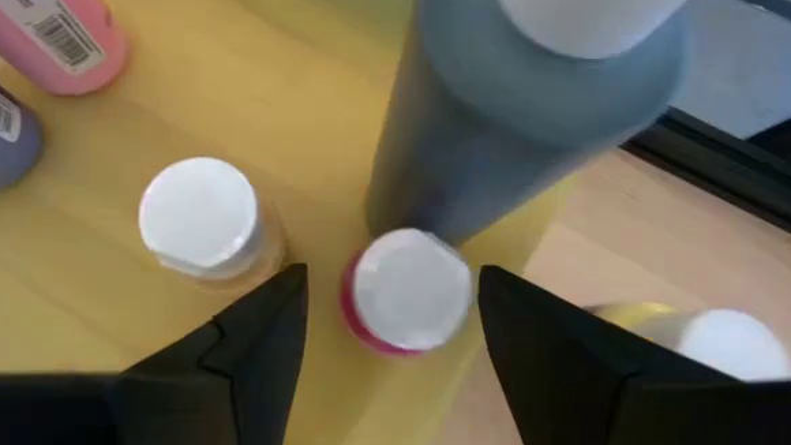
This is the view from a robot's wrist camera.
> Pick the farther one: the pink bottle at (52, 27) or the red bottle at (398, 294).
The pink bottle.
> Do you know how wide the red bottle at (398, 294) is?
0.027 m.
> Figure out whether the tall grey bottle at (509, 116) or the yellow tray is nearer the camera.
The tall grey bottle.
